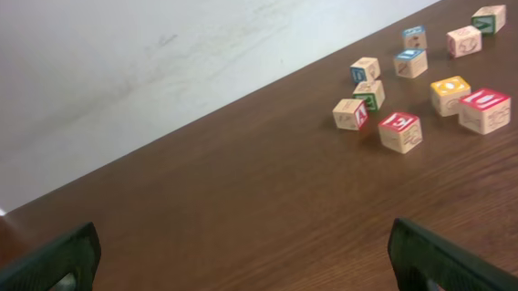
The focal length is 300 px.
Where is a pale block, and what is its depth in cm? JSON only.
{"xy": [450, 88], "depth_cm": 32.7}
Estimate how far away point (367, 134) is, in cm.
37.1
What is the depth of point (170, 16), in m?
0.544
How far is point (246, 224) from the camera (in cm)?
33.4
